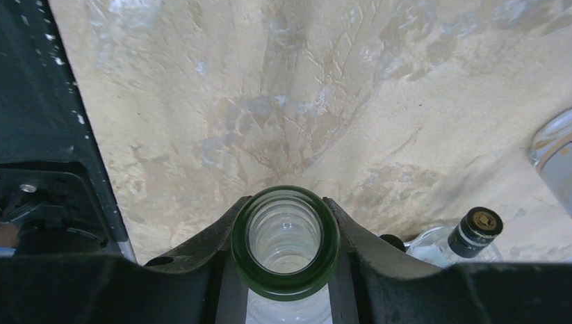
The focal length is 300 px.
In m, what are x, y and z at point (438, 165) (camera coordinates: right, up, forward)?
(0.140, -0.004, 0.271)

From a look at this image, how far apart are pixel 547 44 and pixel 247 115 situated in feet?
0.643

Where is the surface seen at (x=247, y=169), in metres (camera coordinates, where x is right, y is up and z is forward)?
(-0.032, -0.006, 0.254)

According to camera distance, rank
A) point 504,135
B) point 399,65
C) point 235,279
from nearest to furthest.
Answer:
point 235,279 → point 399,65 → point 504,135

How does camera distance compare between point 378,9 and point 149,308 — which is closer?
point 149,308

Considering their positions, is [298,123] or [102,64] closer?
[102,64]

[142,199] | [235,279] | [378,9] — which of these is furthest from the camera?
[142,199]

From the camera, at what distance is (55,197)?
0.781 feet

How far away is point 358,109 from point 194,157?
5.11 inches

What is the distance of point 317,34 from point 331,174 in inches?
5.20

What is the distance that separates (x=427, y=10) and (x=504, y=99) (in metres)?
0.105

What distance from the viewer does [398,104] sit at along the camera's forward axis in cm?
21.3

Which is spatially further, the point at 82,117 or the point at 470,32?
the point at 82,117

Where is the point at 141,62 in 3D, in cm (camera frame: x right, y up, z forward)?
(-8.2, 5.7, 17.3)

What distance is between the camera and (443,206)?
1.077 feet

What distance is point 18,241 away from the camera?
25.9 cm

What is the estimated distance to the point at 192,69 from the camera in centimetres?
17.9

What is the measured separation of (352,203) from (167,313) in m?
0.274

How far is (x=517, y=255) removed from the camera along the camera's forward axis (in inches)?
18.76

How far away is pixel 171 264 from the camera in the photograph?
77 millimetres

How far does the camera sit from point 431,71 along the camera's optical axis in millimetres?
193

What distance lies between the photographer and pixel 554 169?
9.07 inches

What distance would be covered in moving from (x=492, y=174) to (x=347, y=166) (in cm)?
15.1
